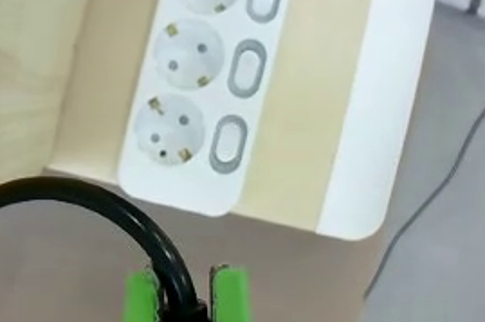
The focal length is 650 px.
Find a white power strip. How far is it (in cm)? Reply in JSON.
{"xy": [211, 49], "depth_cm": 34.8}
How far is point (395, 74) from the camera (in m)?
0.386
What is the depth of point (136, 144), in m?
0.351
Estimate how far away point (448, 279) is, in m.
1.382
